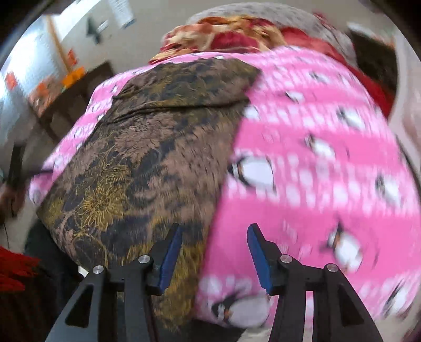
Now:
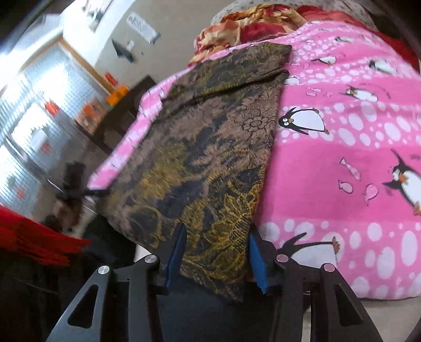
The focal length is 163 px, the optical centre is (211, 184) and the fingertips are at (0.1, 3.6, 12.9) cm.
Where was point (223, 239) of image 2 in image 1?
[169, 287]
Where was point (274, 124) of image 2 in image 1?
[223, 172]
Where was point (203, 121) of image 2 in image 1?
[150, 141]
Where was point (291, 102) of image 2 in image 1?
[245, 144]
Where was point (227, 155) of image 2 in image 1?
[171, 196]
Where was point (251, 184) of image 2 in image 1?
[194, 240]
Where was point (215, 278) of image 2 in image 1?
[163, 317]
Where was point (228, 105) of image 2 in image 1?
[178, 127]
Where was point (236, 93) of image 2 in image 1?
[190, 114]
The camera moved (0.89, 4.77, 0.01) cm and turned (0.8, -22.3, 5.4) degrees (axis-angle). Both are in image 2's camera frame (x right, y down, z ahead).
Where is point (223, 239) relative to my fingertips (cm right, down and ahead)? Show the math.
Same point in image 1: (169, 287)
Lens distortion: too large to triangulate
Depth ≈ 12.2 cm
Right of the camera = (x − centre x) × depth ÷ focal length = (223 − 211) × 12.2 ÷ 163 = 0.9 cm
Down from the camera = (y − centre y) × depth ÷ focal length = (239 − 184) × 12.2 ÷ 163 = 4.1 cm
From the fingertips = (right, down, depth) − fingertips = (0.9, 4.1, 12.2) − (0.1, 3.6, 12.9) = (0.8, 0.5, -0.7) cm
Is that point where the fingertips would close? yes
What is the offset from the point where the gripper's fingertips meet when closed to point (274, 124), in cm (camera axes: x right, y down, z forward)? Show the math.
Same point in image 1: (223, 172)
Lens distortion: too large to triangulate
Depth ≈ 15.5 cm
Right of the camera ≈ 6.8 cm
Down from the camera ≈ -6.4 cm
From the fingertips = (right, down, depth) − fingertips = (6.8, -6.4, 15.5) − (0.1, 3.6, 12.9) = (6.7, -10.0, 2.6) cm
Is that point where the fingertips would close? no
